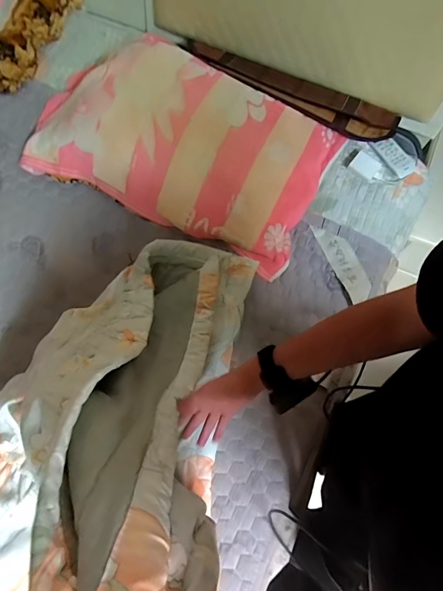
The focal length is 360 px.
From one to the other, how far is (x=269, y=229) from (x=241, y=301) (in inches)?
6.50

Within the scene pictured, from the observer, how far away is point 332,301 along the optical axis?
73.3 cm

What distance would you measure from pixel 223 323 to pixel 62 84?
721 millimetres

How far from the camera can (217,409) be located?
0.548m

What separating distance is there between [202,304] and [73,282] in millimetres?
294

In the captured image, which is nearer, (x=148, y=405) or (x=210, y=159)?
(x=148, y=405)

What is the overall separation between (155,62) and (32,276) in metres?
0.511

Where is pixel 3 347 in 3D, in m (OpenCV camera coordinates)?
(-0.438, 0.103, 0.705)

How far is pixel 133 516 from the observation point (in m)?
0.242

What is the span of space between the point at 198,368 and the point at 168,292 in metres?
0.182

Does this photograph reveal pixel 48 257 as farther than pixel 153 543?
Yes

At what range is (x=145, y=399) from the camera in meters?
0.451

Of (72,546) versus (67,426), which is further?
(67,426)

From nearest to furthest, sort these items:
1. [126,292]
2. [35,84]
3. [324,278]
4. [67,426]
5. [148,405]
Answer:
[67,426]
[148,405]
[126,292]
[324,278]
[35,84]

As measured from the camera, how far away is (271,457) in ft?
2.147

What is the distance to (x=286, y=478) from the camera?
64.3 centimetres

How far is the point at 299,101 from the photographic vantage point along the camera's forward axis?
79.5 centimetres

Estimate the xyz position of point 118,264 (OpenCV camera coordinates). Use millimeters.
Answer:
(-225, -68, 775)

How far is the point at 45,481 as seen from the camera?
0.228m

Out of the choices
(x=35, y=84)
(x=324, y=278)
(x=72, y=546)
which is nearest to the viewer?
(x=72, y=546)

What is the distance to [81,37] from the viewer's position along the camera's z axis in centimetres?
90.4

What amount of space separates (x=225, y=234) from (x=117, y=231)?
0.238m

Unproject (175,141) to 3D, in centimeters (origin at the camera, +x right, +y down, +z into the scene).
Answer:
(-9.9, -33.1, 77.1)
